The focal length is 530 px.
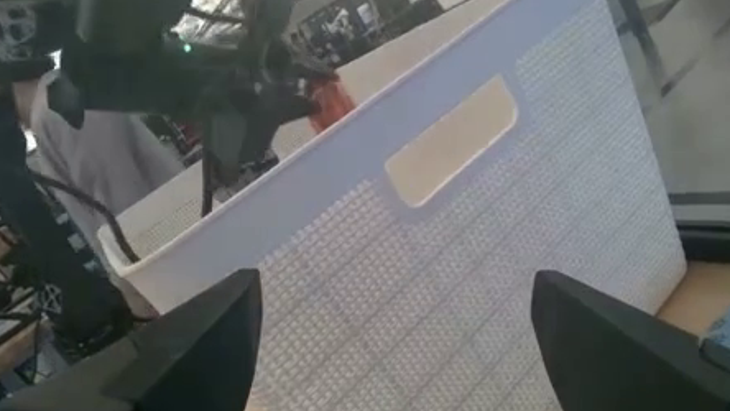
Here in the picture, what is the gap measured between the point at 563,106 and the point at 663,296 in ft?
0.48

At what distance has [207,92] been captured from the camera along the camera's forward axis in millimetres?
391

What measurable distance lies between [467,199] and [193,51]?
0.820ft

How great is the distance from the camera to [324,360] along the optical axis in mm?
218

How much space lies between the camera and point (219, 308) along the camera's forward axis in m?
0.08

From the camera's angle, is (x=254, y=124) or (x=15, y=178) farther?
(x=15, y=178)

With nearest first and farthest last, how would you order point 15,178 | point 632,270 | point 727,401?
1. point 727,401
2. point 632,270
3. point 15,178

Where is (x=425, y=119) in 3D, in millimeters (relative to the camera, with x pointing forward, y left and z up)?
(230, -26, 37)

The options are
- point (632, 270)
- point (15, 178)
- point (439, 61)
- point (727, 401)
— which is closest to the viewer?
point (727, 401)

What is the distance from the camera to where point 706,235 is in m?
0.34

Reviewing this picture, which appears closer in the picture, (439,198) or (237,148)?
(439,198)

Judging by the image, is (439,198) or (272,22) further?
(272,22)

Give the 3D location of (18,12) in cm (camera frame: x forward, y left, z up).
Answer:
(34.6, 23.0, 12.8)

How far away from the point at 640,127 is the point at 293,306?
22.5 cm

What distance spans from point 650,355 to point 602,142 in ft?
0.79

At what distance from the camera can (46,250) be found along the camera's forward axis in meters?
0.61

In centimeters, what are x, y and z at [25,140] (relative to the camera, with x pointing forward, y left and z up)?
(57.5, 37.4, 7.2)

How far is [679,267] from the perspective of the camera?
1.094ft

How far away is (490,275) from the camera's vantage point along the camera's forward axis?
257 mm

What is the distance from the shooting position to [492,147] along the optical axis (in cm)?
25.1

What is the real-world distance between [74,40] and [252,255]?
25.9 centimetres

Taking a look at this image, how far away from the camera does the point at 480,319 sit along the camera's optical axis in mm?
257

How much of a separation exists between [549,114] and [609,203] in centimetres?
6.8
